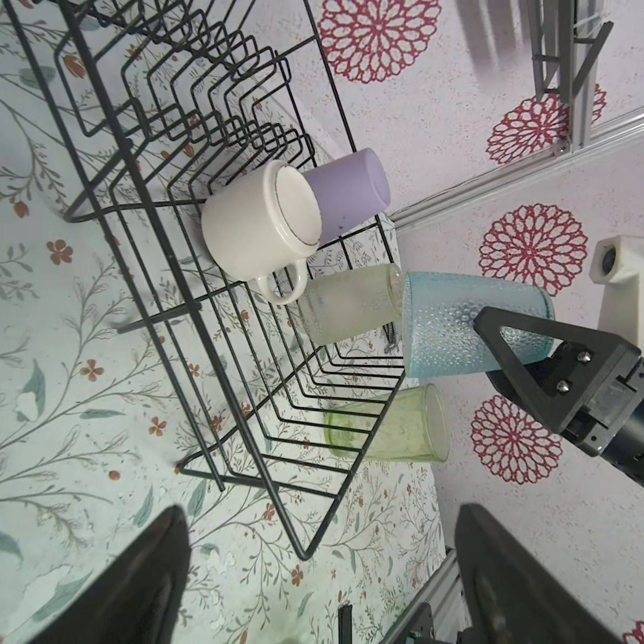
Prompt: If the image were mirrored left-to-right, which side would the white mug seen at (259, 218) be on relative to the green tumbler seen at (413, 437), right or left?
Response: right

Prompt: A graduated filter darkens the photo progressively toward its bottom edge. Which of the green tumbler seen at (413, 437) or the lilac tumbler seen at (349, 184) gets darkened more?
Response: the green tumbler

Prompt: If the image were rotated by 180 degrees, would the white mug seen at (259, 218) lie to the left or right of the green tumbler seen at (413, 437)?
Response: right

